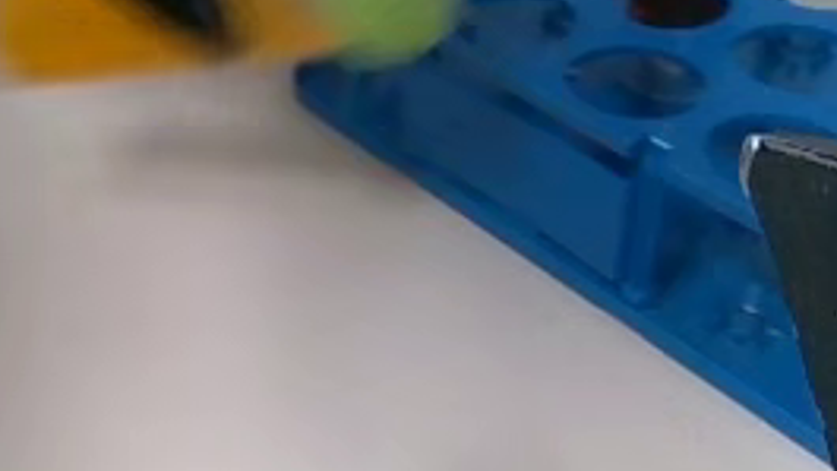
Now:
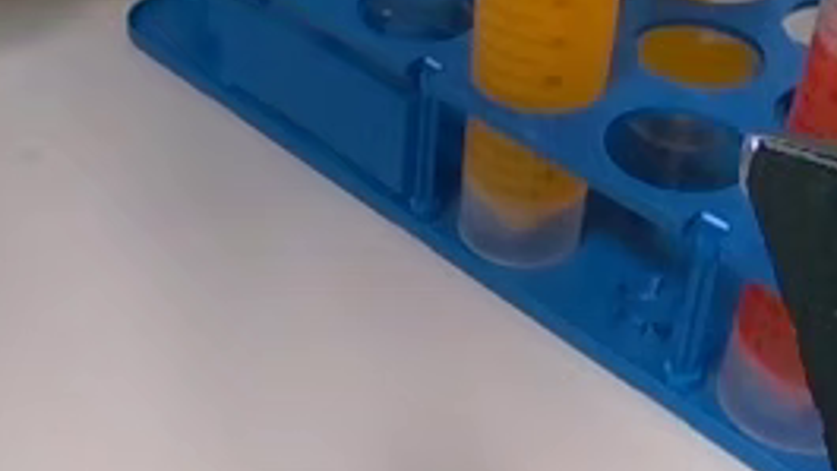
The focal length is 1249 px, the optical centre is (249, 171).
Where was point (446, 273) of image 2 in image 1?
[644, 361]
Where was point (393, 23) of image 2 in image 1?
[592, 87]
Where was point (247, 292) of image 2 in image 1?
[425, 372]
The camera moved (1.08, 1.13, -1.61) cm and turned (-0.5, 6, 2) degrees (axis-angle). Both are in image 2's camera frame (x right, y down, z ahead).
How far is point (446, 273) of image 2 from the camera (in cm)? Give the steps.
Match in image 1: (644, 361)
Lens distortion: small
With the camera's turn undone = (644, 361) rotated by (0.5, -6, -2) degrees = (510, 334)
Shift in x = 510 - 446 = 64 px
Pixels from centre = 510 - 249 = 261 px
Depth = (focal length * move right - pixels from centre * move ahead) / shift = (1249 * 1.08 - 261 * (-1.61)) / 64 = (1348.92 - (-420.21)) / 64 = 1769.13 / 64 = 27.6 cm
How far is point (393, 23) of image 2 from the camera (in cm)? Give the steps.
Match in image 1: (592, 87)
Lens distortion: small
With the camera's turn undone = (592, 87) rotated by (0.5, -6, -2) degrees = (452, 69)
Shift in x = 452 - 393 = 59 px
Pixels from centre = 452 - 249 = 203 px
Depth = (focal length * move right - pixels from centre * move ahead) / shift = (1249 * 1.08 - 203 * (-1.61)) / 59 = (1348.92 - (-326.83)) / 59 = 1675.75 / 59 = 28.4 cm
